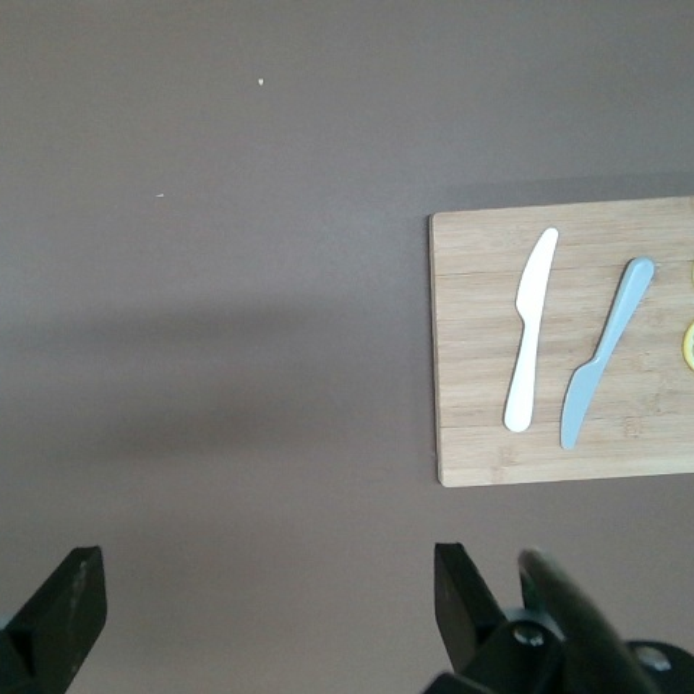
Input: From fingertips to the white knife at x=531, y=289, what's the distance? Answer in a sentence.
Output: Right now, the white knife at x=531, y=289 is 380 millimeters from the gripper tips.
